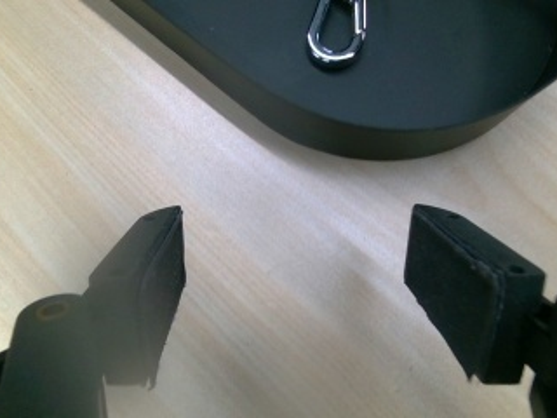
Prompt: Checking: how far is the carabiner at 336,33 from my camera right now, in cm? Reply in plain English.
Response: The carabiner at 336,33 appears at a camera distance of 16.0 cm.

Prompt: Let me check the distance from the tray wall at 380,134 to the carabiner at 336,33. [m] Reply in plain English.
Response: Measured point to point, the tray wall at 380,134 and the carabiner at 336,33 are 0.062 m apart.

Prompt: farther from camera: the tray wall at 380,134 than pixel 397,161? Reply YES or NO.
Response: NO.

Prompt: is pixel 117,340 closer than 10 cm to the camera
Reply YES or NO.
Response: YES.

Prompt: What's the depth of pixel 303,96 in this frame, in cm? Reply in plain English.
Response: Pixel 303,96 sits 15.4 cm from the camera.

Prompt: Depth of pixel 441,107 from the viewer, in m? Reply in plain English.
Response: Pixel 441,107 sits 0.152 m from the camera.

